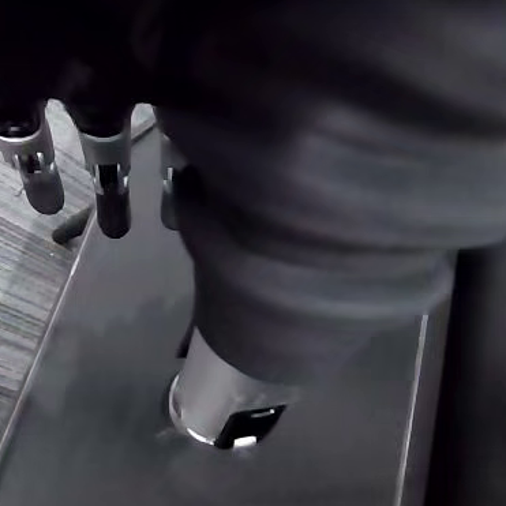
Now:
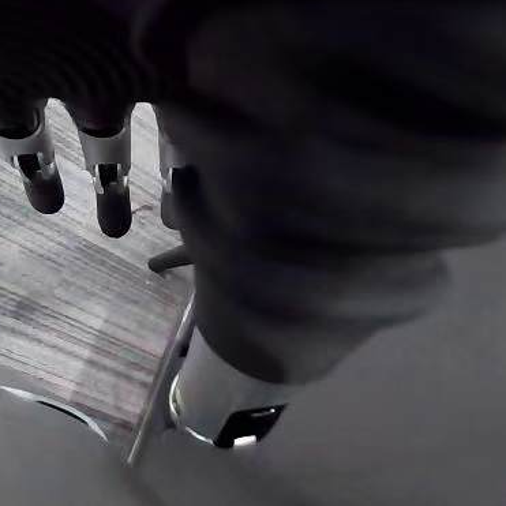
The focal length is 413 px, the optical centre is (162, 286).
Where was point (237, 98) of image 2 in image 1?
on the gripper
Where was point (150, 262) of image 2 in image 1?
[54, 234]
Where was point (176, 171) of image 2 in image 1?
on the gripper
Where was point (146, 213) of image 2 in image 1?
hidden
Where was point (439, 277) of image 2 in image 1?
on the gripper
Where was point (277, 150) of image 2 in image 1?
on the gripper
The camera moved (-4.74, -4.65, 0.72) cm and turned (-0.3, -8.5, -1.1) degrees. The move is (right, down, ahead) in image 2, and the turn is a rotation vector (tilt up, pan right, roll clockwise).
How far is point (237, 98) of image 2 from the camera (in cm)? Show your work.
Match in image 1: it moves with the camera, so can't triangulate
Depth ≈ 6.1 cm
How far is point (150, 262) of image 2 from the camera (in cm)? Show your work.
Match in image 1: (54, 234)
Lens distortion: small
With the camera's turn undone = (54, 234) rotated by (0.3, 8.5, 1.1) degrees = (118, 232)
Disparity in x = 118 − 150 = -32 px
Pixels from centre = 118 − 162 = -44 px
Depth = (focal length × move right − pixels from centre × move ahead) ÷ disparity = (413 × (-4.74) − (-44) × 0.72) ÷ (-32) = (-1957.62 − (-31.68)) ÷ (-32) = -1925.94 ÷ (-32) = 60.2 cm
